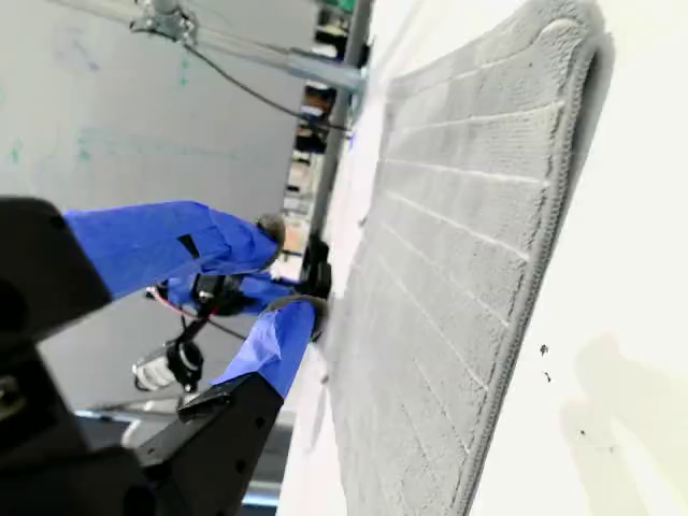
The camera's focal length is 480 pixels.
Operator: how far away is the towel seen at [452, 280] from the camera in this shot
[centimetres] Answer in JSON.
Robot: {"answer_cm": 21.8}
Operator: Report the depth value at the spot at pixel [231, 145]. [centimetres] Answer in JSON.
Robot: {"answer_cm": 110.1}
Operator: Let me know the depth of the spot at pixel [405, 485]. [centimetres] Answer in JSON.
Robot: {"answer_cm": 22.7}
